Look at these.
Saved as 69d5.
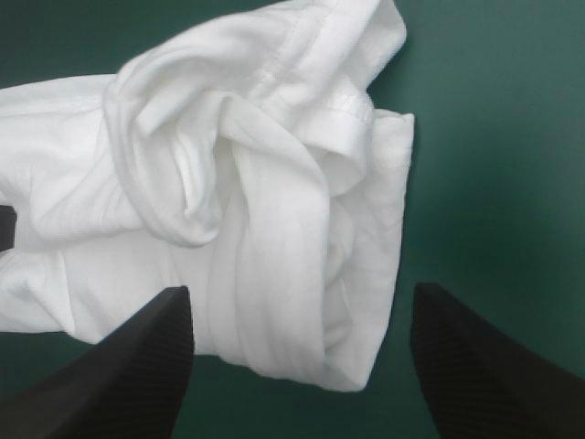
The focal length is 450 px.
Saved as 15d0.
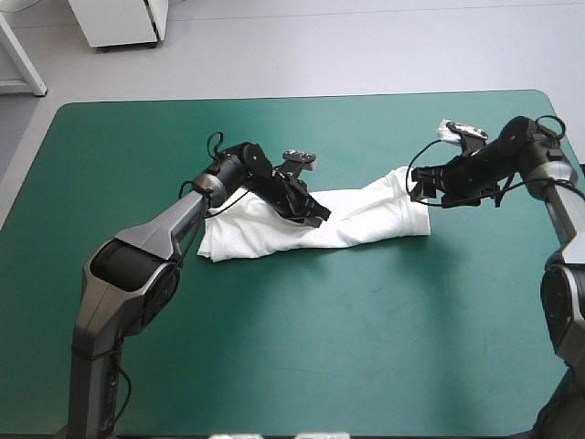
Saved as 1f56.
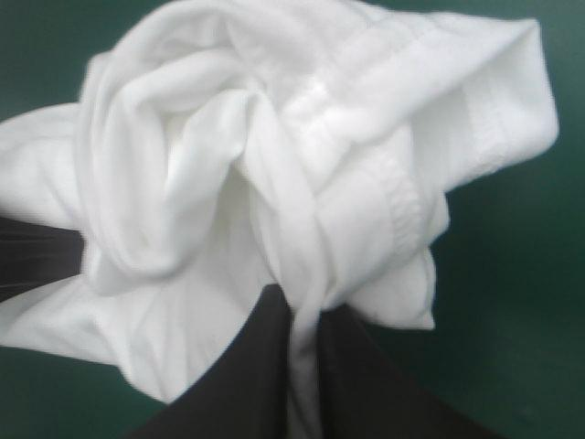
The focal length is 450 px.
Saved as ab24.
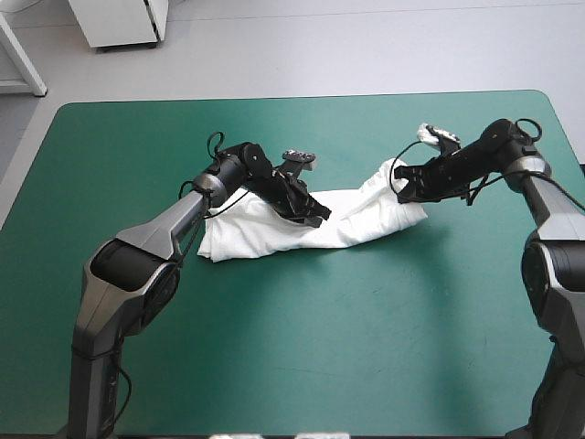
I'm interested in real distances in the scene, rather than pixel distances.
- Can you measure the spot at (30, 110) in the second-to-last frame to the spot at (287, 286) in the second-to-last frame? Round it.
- 23 cm or so.
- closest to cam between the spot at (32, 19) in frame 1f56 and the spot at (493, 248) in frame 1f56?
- The spot at (493, 248) in frame 1f56 is closest.
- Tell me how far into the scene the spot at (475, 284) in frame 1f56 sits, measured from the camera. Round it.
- 14 cm from the camera.
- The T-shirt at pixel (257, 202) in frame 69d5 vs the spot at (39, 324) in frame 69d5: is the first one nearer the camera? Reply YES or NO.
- YES
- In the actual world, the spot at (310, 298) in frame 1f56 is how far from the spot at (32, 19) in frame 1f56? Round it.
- I'd say 24 cm.
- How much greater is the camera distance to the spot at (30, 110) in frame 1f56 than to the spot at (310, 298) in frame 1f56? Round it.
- My estimate is 16 cm.
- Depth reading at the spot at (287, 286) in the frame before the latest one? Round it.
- About 11 cm.
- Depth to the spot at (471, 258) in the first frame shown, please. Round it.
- Estimated at 17 cm.
